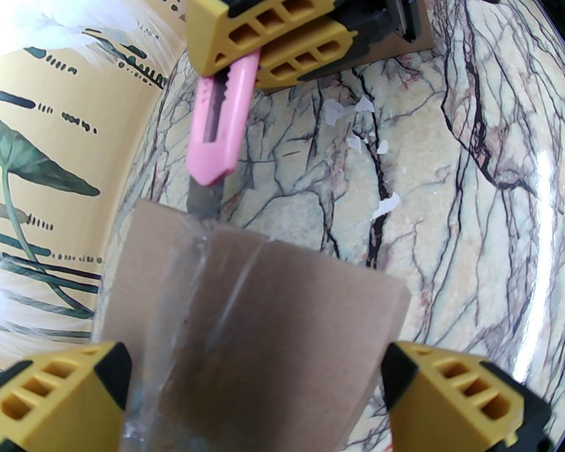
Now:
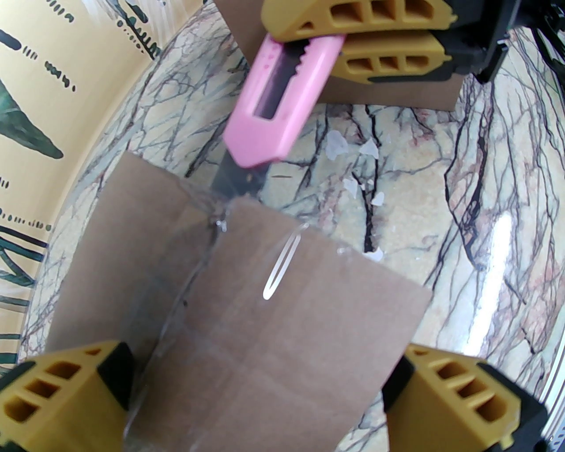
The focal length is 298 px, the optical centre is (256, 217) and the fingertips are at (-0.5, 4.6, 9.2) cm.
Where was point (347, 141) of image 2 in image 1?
[342, 105]
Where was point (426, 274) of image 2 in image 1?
[447, 206]
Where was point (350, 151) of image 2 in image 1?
[347, 113]
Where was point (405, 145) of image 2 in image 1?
[397, 92]
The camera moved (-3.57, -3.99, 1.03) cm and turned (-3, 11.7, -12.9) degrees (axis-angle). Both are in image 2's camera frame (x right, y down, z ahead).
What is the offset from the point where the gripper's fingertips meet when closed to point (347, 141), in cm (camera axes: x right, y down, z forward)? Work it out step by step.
Same point in image 1: (342, 105)
Lens distortion: too large to triangulate
Depth ~ 29.0 cm
Right of the camera ~ 9.4 cm
Down from the camera ~ -7.9 cm
Offset = (right, down, depth) - fingertips = (9.4, -7.9, 29.0) - (-0.5, 4.6, 9.2) = (9.9, -12.5, 19.8) cm
Would the fingertips close on that exact spot? no
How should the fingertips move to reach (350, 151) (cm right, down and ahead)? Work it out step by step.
Same point in image 1: (347, 113)
Lens distortion: too large to triangulate
Depth ~ 28.5 cm
Right of the camera ~ 9.5 cm
Down from the camera ~ -6.7 cm
Offset = (right, down, depth) - fingertips = (9.5, -6.7, 28.5) - (-0.5, 4.6, 9.2) = (10.0, -11.3, 19.3) cm
Would the fingertips close on that exact spot? no
